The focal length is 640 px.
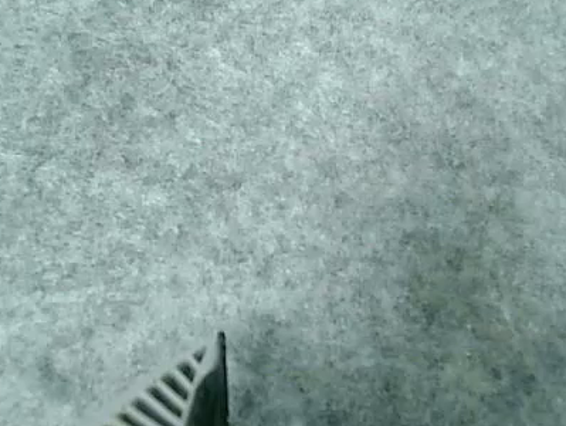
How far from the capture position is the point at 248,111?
0.170m

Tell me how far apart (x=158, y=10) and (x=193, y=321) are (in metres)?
0.083

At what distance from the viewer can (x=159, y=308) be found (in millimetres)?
154

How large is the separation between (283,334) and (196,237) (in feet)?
0.106

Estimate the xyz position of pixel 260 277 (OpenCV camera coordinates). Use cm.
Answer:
(-0.6, 1.6, 15.9)

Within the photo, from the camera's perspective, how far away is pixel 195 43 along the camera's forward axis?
17.3 centimetres

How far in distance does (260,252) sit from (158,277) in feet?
0.085

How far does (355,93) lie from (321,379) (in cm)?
7.7

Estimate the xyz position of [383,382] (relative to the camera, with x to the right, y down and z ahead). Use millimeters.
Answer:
(25, 42, 157)

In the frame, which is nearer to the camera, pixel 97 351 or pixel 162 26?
pixel 97 351

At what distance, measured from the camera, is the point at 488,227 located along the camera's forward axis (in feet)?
0.559

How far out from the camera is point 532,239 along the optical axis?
17.1cm

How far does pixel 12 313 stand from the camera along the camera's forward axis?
15.0 centimetres

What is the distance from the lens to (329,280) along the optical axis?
6.34 inches

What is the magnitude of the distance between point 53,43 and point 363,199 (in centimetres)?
9.0

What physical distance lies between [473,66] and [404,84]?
0.069 ft

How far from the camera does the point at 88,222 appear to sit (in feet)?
0.516

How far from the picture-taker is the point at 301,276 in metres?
0.160

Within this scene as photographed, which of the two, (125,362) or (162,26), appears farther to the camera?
(162,26)

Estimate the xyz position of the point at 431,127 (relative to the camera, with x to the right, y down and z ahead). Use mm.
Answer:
(41, -23, 176)
